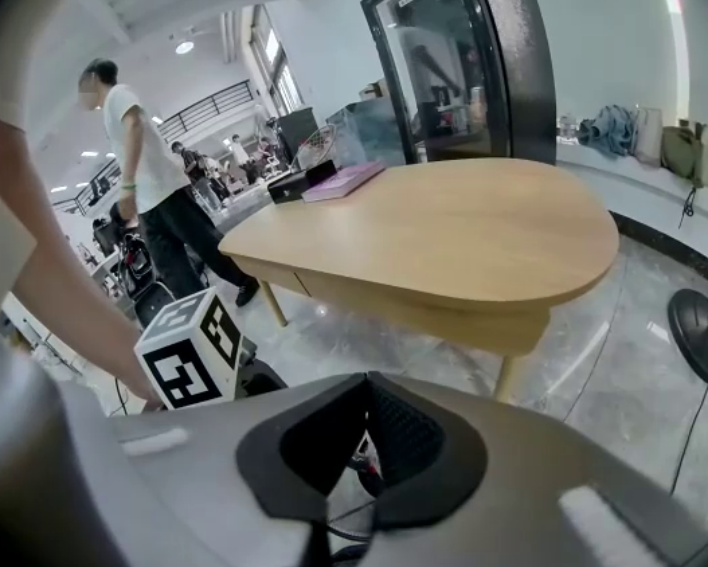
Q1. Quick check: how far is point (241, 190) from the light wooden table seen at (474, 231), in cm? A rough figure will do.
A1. 615 cm

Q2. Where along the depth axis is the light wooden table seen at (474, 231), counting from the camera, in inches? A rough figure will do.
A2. 8 in

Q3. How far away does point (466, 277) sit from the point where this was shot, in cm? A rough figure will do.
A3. 17 cm

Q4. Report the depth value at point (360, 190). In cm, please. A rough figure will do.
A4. 50 cm

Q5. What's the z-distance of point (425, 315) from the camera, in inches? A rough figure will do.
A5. 9 in

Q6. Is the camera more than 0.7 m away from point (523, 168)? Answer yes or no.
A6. No

